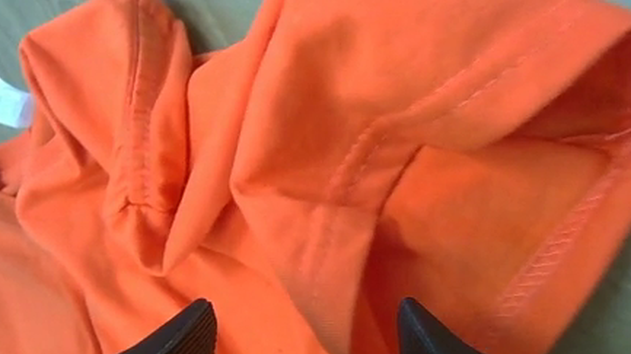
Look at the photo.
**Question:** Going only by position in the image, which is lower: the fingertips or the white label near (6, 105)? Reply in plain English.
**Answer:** The fingertips are lower in the image.

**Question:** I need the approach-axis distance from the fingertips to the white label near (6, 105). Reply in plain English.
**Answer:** In the gripper's forward direction, the gap from the tips to the white label near (6, 105) measures 15.4 centimeters.

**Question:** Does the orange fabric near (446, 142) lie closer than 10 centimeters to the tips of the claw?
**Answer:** Yes

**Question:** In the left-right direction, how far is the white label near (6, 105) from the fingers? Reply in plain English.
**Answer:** Seen from the wrist camera, the white label near (6, 105) is offset from the fingertips by 15.4 centimeters left.

